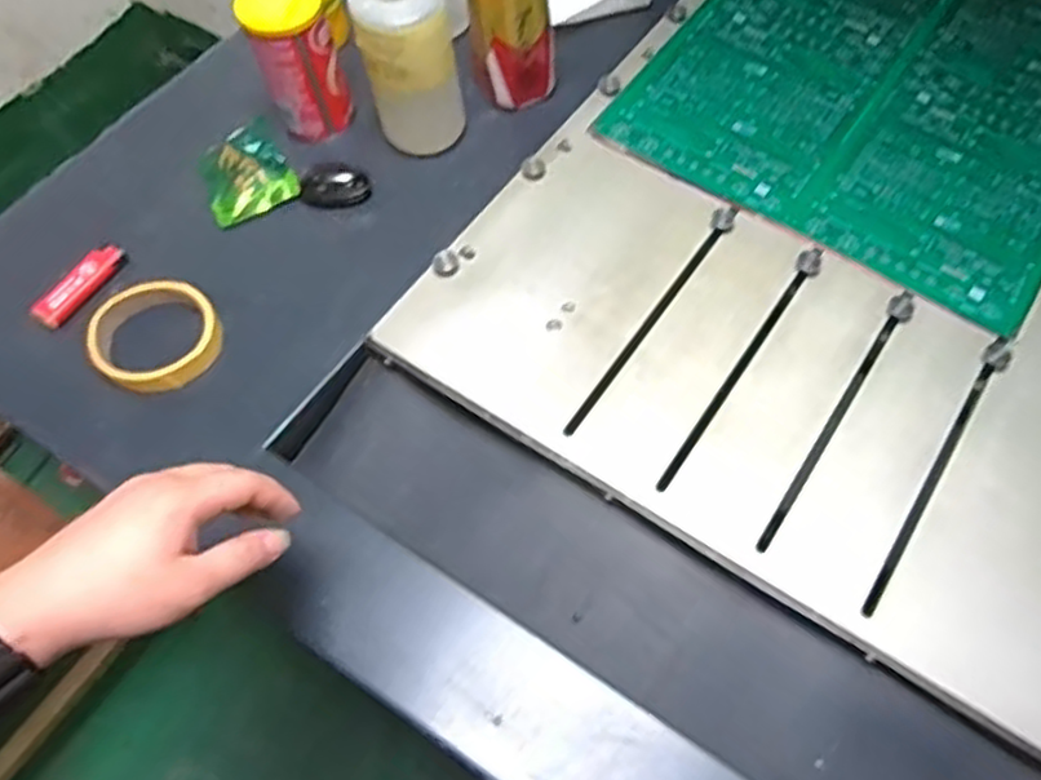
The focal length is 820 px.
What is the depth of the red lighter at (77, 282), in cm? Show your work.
Edge pixels: (39, 323), (119, 247)
Real size ≈ 8.7 cm
Apparent size = √((119 − 39)² + (323 − 247)²) = 110 px
Depth = focal length × real size / apparent size = 820 × 8.7 / 110 = 64.9 cm
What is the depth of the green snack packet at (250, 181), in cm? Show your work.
Edge pixels: (210, 212), (296, 171)
Real size ≈ 8.2 cm
Apparent size = √((296 − 210)² + (212 − 171)²) = 95 px
Depth = focal length × real size / apparent size = 820 × 8.2 / 95 = 70.8 cm
